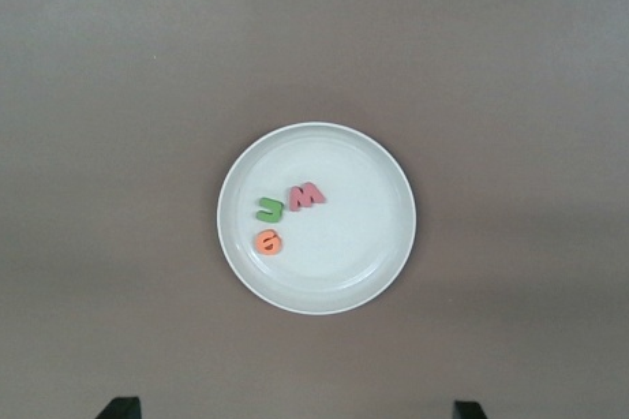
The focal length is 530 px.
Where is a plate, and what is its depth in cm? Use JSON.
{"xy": [328, 239], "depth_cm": 55.3}
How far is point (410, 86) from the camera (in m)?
0.516
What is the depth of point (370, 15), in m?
0.500
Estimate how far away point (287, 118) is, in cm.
52.5
